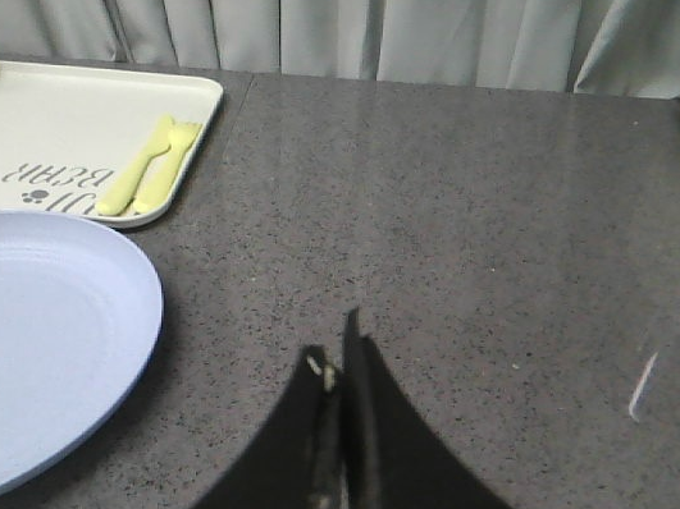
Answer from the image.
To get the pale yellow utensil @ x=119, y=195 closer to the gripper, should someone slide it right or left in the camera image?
right
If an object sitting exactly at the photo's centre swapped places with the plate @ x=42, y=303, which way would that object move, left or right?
left
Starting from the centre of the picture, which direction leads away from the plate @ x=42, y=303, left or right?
right
